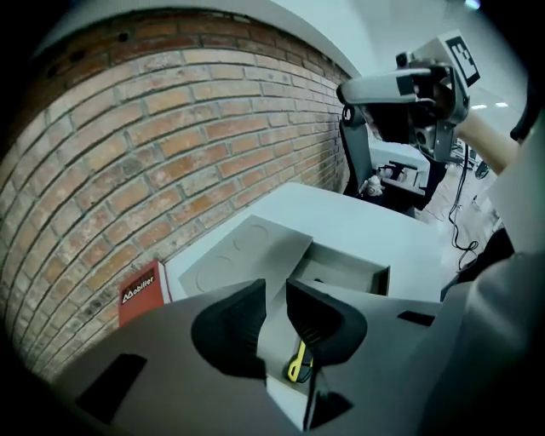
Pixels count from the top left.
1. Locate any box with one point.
column 349, row 275
